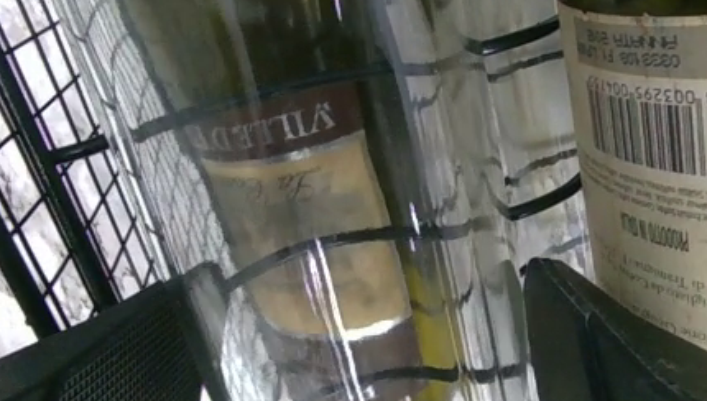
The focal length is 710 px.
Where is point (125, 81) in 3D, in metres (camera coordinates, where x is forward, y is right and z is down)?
(0.125, -0.039, -0.021)

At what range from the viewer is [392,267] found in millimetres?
135

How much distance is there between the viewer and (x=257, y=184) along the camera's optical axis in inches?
4.95

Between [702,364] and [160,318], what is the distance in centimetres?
8.0

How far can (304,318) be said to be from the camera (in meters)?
0.135

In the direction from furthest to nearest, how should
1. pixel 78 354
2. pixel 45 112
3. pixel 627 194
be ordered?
1. pixel 45 112
2. pixel 627 194
3. pixel 78 354

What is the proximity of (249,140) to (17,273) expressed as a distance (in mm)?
42

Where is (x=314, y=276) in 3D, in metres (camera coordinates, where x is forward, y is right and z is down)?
(0.132, -0.007, 0.014)

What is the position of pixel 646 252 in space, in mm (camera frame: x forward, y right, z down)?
(119, 51, 9)

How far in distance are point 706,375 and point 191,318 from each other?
0.273 feet

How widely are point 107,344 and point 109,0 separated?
2.25 inches

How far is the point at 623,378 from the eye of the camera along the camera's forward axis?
84 millimetres

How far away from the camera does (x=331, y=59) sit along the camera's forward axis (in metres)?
0.121

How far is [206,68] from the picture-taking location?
0.393 feet

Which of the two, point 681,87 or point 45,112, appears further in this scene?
point 45,112

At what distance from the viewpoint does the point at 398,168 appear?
13.1 cm

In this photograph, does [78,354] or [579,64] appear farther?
[579,64]

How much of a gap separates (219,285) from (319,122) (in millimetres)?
36

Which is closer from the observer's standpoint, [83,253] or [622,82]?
[622,82]

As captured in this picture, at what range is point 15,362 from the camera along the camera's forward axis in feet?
0.309

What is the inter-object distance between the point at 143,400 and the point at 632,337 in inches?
2.78

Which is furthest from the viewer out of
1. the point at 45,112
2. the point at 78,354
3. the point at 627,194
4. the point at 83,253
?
the point at 45,112

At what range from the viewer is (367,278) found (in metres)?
0.134
